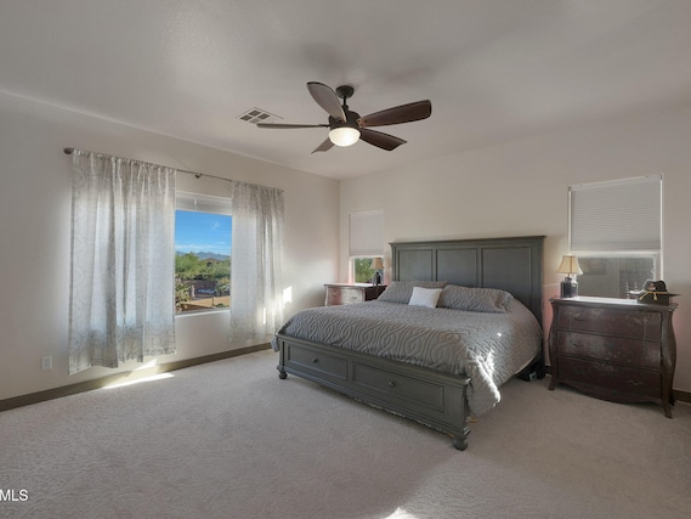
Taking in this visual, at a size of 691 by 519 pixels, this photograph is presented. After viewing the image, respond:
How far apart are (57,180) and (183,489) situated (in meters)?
3.13

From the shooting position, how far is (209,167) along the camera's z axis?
14.6 feet

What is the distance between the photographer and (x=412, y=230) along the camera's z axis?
5355 millimetres

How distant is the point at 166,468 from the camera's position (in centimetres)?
215

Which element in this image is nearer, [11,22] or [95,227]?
[11,22]

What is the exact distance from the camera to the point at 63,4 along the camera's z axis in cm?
196

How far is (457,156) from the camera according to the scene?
4.88 metres

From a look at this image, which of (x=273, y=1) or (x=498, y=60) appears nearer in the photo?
(x=273, y=1)

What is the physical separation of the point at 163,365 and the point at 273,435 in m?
2.16

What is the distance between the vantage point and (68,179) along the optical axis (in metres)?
3.31

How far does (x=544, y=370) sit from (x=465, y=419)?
209cm

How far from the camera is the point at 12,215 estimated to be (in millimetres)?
2988

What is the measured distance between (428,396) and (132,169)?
3.77 m

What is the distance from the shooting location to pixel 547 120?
3787 millimetres

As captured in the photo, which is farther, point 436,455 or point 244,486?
point 436,455

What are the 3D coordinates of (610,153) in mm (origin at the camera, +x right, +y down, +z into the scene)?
(2810, -1126, 3793)

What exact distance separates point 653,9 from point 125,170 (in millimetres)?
4538

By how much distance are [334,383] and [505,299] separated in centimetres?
215

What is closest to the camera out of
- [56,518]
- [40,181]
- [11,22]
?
[56,518]

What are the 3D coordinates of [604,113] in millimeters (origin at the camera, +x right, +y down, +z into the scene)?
(2632, -1489, 3634)

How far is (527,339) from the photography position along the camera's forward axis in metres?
3.59

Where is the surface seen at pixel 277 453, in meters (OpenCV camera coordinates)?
(-0.48, 1.35, 2.35)

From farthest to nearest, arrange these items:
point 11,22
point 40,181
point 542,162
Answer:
1. point 542,162
2. point 40,181
3. point 11,22
